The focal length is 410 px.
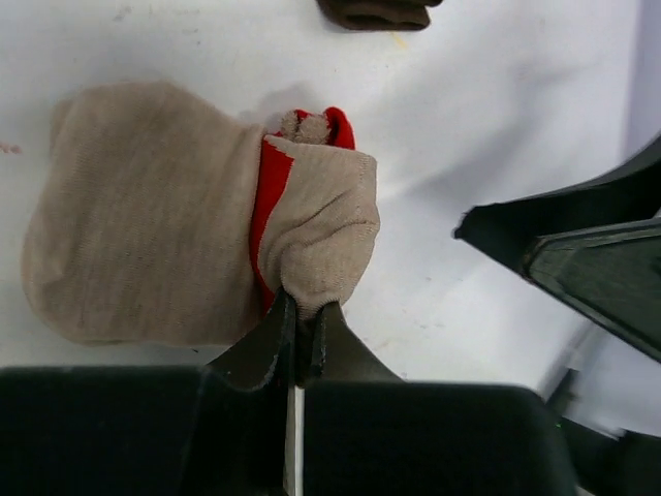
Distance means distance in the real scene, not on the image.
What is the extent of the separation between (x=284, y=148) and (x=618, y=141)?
1.707ft

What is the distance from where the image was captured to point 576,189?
0.558 ft

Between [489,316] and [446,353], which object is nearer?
[446,353]

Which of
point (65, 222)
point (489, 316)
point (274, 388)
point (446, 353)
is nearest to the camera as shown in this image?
point (274, 388)

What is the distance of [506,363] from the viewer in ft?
1.237

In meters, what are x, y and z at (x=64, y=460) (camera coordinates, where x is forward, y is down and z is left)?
(0.030, 0.016, 0.020)

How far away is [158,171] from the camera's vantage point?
0.121 metres

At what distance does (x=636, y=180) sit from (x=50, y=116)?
213 millimetres

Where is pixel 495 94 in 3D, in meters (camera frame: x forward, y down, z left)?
(0.264, -0.103, -0.109)

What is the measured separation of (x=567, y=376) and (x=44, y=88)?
1.987ft

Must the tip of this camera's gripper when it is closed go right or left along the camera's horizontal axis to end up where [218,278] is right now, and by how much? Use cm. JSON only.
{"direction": "left", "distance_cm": 3.2}

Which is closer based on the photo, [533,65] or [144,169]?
[144,169]

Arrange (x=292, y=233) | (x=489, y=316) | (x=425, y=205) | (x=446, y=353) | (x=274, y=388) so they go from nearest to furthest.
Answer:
(x=274, y=388) < (x=292, y=233) < (x=425, y=205) < (x=446, y=353) < (x=489, y=316)

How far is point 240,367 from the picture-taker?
79 mm

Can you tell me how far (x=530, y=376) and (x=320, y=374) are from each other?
1.425 ft

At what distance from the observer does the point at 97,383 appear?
1.32 inches

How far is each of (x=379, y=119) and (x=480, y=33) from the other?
10.4 centimetres

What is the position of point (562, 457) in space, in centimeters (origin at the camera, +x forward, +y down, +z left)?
(3.1, 1.6, -1.8)

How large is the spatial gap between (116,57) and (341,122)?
0.073 metres

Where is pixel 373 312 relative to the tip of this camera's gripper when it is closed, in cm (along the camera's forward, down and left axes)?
(7.1, 1.6, -3.0)

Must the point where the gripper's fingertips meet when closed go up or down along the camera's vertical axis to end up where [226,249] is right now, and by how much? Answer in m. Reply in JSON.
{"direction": "up", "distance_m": 0.018}

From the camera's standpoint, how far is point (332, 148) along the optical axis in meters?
0.133

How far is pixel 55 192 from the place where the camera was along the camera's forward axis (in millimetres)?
106

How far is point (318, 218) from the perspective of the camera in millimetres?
132

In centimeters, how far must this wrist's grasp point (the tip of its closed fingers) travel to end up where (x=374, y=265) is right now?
7.0

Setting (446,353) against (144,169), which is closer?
(144,169)

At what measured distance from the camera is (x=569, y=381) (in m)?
0.518
